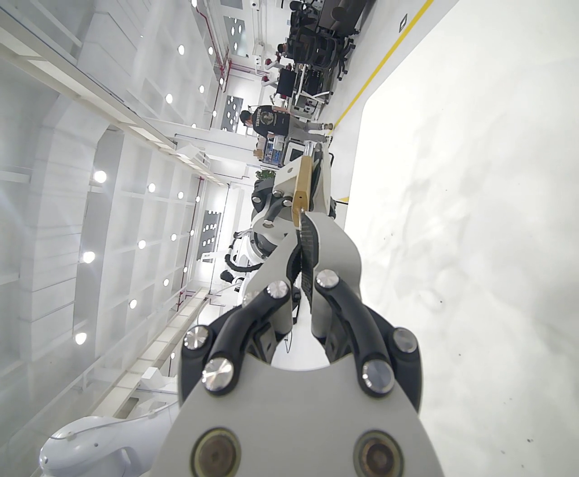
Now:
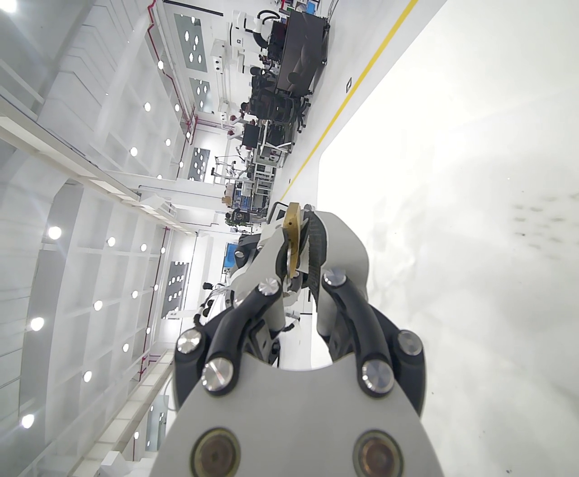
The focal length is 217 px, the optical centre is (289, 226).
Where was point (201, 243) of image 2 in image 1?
[233, 195]
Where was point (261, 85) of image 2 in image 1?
[301, 23]
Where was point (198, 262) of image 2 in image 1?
[230, 212]
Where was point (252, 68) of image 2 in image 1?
[292, 3]
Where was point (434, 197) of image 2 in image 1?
[504, 149]
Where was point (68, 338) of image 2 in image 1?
[117, 272]
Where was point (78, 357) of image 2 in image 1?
[125, 288]
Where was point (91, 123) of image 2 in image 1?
[127, 67]
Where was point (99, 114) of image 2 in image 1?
[135, 57]
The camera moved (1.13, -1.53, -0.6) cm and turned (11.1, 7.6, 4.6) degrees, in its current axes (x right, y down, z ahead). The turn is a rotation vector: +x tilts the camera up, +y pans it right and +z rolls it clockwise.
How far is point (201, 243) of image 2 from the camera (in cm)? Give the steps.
In image 1: (233, 195)
Lens distortion: small
Without the rotation = (233, 195) rotated by (-11.1, -7.6, -4.6) degrees = (201, 243)
Shift in x = 201 - 201 = 0 px, too small to triangulate
Estimated depth ≈ 623.3 cm
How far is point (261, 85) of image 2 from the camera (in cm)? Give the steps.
In image 1: (301, 23)
Lens distortion: too large to triangulate
Estimated depth ≈ 374.7 cm
